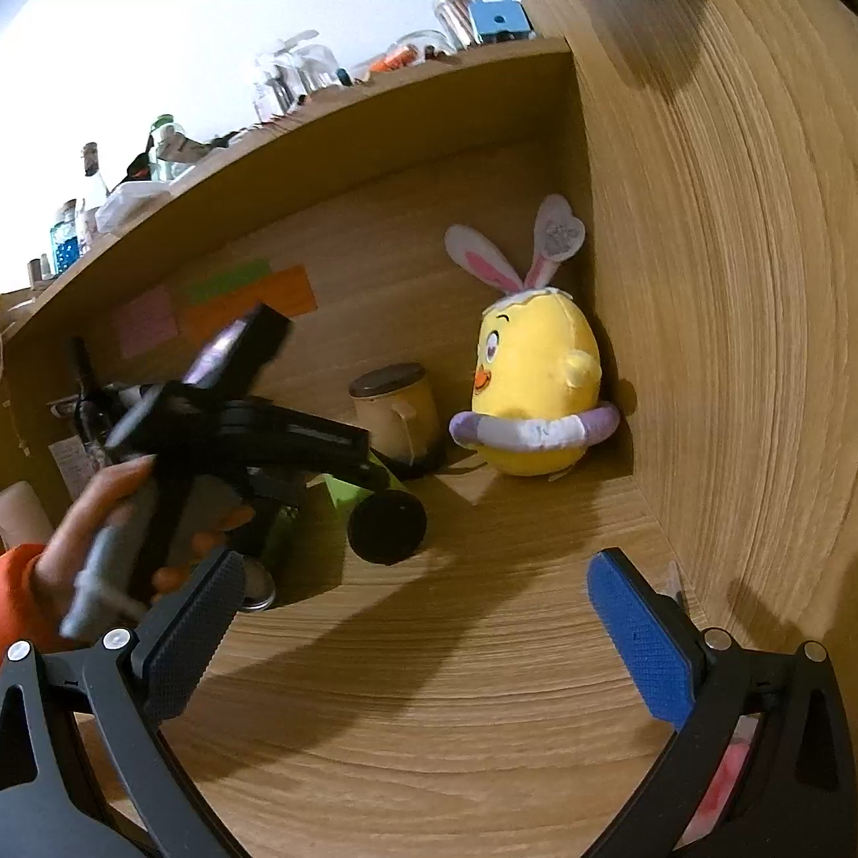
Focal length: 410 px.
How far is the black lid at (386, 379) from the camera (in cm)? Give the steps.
Actual size ≈ 8.6 cm
Endpoints: (349, 392), (423, 368)
Size in the image = √((423 − 349)² + (392 − 368)²) = 78 px
Distance from the camera = focal length × actual size / size in the image = 410 × 8.6 / 78 = 45.2 cm
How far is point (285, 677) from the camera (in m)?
0.228
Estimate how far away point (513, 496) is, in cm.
37.7
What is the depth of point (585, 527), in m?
0.303
